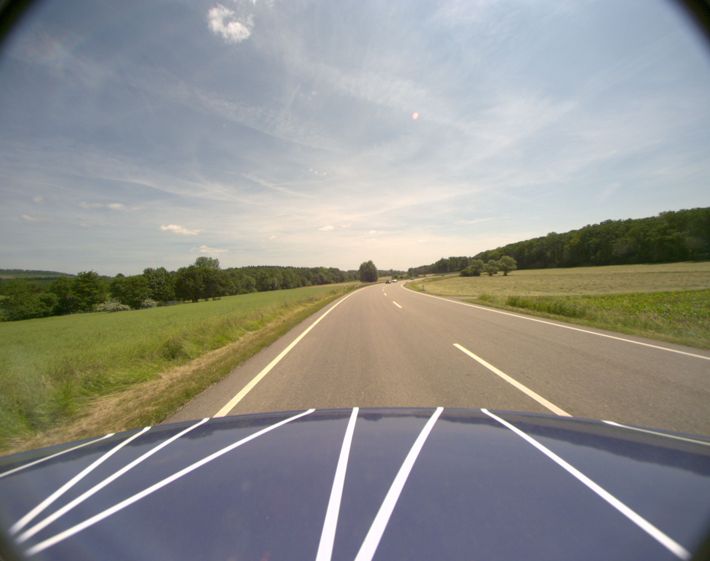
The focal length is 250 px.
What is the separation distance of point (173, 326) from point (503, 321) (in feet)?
51.2

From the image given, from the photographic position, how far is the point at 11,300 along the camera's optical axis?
6459 centimetres

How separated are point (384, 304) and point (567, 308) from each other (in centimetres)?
935

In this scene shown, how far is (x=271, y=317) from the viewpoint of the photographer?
12.1 meters

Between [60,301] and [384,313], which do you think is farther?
[60,301]

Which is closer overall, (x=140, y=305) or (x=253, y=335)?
(x=253, y=335)

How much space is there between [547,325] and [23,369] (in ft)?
51.4

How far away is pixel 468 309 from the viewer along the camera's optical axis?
1311 cm

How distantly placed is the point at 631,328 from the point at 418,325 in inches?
261

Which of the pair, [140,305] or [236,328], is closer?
[236,328]

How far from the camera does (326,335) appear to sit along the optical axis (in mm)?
7670

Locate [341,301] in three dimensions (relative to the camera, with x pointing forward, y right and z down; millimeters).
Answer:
(20107, -1185, 1430)

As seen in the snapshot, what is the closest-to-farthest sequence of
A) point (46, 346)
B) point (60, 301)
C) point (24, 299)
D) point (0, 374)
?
1. point (0, 374)
2. point (46, 346)
3. point (24, 299)
4. point (60, 301)

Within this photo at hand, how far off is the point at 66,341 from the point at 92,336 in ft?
3.48

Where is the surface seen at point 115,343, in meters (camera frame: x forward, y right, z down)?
(9.37, -9.04, 2.27)

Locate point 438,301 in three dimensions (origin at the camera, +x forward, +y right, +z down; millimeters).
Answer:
(17974, 5914, 1306)

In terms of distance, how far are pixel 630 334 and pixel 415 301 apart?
39.4 feet

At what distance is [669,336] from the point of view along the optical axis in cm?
709

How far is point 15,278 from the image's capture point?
216 feet

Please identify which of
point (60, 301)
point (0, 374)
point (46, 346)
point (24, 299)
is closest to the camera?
point (0, 374)

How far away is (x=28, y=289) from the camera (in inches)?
2630

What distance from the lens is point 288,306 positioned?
56.2 ft

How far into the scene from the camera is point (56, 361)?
7497mm
